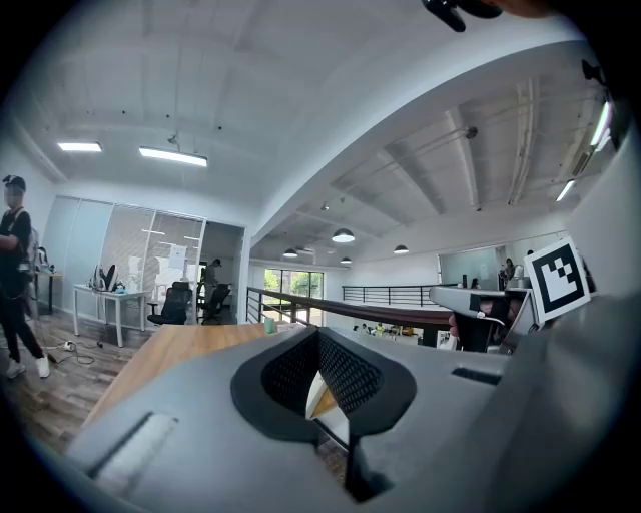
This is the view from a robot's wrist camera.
[INFO] the spot at [193, 215] z distance from camera (cm): 255
[INFO] est. distance the spot at [236, 216] to the spot at [193, 215] (cm): 92
[INFO] measured distance the spot at [205, 202] to the spot at [246, 163] (cm): 122
[INFO] the spot at [236, 216] range from camera (cm): 308
[INFO] the spot at [249, 245] depth (cm): 321
[INFO] dist the spot at [249, 245] to the spot at [373, 167] (cm): 333
